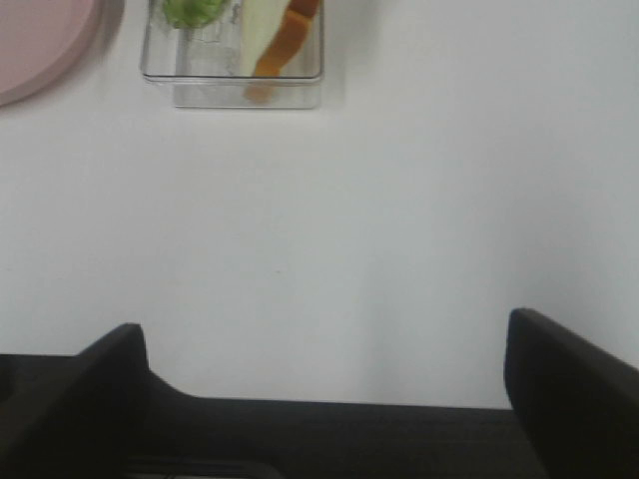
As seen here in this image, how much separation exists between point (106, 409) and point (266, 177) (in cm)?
29.6

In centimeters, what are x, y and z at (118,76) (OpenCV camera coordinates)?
(-16.4, -11.9, 41.1)

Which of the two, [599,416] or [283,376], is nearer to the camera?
[599,416]

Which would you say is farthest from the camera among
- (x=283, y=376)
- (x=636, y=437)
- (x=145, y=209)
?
(x=145, y=209)

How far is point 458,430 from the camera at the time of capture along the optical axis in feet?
1.10

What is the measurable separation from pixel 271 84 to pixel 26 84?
19.2cm

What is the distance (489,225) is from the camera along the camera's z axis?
370 mm

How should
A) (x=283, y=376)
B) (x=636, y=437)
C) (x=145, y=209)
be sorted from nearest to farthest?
(x=636, y=437) → (x=283, y=376) → (x=145, y=209)

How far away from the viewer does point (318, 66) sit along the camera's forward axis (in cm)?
37.8

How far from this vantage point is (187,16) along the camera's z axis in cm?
41.7

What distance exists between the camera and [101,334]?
1.174 ft

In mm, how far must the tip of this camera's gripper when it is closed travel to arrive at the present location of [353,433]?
245

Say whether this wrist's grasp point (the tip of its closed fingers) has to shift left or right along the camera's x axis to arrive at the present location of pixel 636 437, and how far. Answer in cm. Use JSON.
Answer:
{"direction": "right", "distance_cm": 4.7}

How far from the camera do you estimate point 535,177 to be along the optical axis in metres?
0.38

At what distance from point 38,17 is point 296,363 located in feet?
1.16

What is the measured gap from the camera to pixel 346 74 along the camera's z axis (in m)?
0.41

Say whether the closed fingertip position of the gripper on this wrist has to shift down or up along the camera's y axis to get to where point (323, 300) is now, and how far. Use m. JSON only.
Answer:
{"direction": "down", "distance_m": 0.026}

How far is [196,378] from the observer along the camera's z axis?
13.76 inches

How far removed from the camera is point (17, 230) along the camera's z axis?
0.38m

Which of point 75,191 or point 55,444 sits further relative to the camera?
point 75,191

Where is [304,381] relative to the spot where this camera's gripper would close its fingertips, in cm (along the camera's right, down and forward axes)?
(-1.1, 8.0, 22.6)

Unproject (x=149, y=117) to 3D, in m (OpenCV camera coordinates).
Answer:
(-0.136, -0.083, 0.401)

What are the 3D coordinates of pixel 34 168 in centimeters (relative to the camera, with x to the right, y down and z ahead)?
(-22.1, -4.2, 39.2)

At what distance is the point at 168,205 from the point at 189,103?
0.08 meters

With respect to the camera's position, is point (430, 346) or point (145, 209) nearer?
point (430, 346)

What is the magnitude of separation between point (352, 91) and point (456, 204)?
0.12 meters

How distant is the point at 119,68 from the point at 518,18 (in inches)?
13.06
